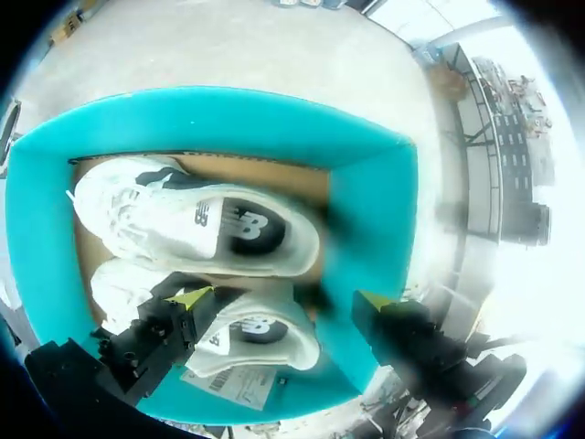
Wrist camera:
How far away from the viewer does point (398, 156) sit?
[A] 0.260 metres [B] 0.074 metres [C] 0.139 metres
C
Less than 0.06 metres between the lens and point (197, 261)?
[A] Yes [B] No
B
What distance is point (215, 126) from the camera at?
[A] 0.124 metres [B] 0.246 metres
A
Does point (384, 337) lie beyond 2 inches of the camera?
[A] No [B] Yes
B
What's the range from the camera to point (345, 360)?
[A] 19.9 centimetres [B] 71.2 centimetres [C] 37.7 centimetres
A
